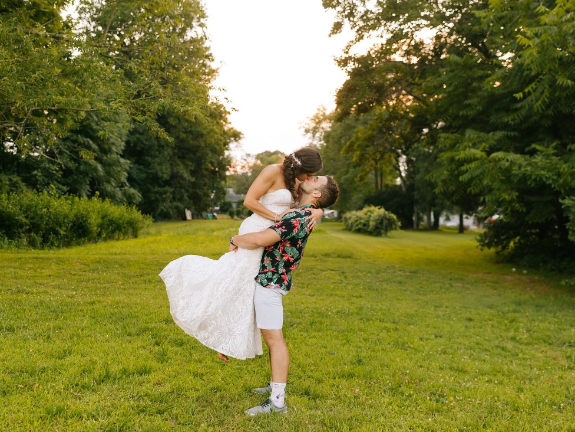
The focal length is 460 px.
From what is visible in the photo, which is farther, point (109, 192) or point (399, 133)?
point (109, 192)

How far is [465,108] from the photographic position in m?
13.3

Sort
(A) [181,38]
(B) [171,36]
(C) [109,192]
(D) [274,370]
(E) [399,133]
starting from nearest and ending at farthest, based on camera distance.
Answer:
(D) [274,370] → (B) [171,36] → (A) [181,38] → (E) [399,133] → (C) [109,192]

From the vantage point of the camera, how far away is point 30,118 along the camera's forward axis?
921 centimetres

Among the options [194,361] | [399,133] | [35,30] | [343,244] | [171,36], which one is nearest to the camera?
[194,361]

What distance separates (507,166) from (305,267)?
660 centimetres

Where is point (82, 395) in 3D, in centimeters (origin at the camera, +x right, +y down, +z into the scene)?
(-176, 154, 397)

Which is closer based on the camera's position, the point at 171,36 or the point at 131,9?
the point at 171,36

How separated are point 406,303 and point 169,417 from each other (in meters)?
6.94

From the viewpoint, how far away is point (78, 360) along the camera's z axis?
470 centimetres

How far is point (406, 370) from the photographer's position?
209 inches

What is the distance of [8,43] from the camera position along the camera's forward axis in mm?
7814

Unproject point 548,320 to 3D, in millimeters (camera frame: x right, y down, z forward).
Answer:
(4865, 1937, 8681)

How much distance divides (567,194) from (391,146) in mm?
8785

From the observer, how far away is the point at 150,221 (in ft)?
80.5

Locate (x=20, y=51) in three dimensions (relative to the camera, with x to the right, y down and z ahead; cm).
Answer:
(-470, -289, 811)

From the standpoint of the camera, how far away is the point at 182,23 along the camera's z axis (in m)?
12.8

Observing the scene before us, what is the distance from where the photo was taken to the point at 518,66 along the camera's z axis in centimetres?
1123

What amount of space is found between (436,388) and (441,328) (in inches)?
116

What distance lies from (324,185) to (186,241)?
679 inches

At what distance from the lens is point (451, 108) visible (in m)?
13.6

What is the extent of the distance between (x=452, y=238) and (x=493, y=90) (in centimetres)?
2543

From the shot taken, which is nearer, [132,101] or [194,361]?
[194,361]
